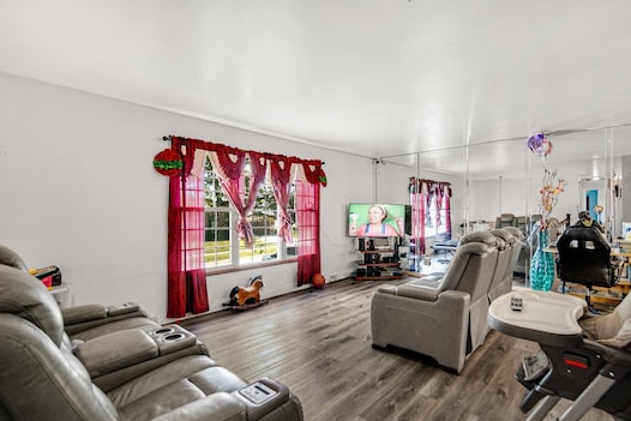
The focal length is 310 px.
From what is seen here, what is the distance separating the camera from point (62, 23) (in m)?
2.11

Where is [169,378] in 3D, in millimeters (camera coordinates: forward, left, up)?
(1573, 720, -844)

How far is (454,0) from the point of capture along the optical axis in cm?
167

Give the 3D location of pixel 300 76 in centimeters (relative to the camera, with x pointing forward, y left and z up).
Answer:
(272, 11, 117)

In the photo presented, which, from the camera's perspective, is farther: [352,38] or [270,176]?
[270,176]

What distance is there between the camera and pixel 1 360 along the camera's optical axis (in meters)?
0.73

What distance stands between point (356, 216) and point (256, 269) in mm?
2226

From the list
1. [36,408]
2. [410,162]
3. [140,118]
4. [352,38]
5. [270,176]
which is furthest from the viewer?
[410,162]

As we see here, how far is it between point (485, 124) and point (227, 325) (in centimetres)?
416

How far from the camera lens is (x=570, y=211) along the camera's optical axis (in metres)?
7.05

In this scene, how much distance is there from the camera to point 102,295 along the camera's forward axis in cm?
331

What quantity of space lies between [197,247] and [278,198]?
1.42 metres

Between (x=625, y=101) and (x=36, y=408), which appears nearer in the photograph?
(x=36, y=408)

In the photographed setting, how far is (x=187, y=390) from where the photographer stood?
4.73 feet

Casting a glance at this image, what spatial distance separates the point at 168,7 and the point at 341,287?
441 cm

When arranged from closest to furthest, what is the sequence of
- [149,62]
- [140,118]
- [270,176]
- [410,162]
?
[149,62] → [140,118] → [270,176] → [410,162]

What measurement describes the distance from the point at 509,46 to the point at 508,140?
315 cm

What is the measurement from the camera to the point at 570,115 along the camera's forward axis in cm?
351

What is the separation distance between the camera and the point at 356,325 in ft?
11.3

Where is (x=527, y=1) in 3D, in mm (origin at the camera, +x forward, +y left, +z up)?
(1650, -1189, 1164)

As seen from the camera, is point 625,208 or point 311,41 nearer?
point 311,41

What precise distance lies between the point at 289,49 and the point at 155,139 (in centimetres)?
219

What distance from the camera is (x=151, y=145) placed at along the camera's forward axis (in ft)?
12.0
